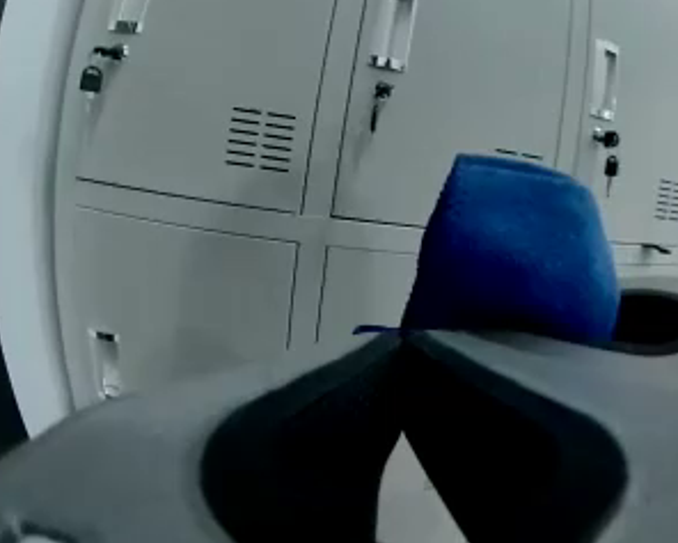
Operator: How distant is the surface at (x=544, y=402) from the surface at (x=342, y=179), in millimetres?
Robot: 318 millimeters
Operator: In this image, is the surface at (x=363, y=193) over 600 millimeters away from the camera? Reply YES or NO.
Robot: NO
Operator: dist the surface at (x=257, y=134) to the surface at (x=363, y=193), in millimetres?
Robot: 127 millimeters
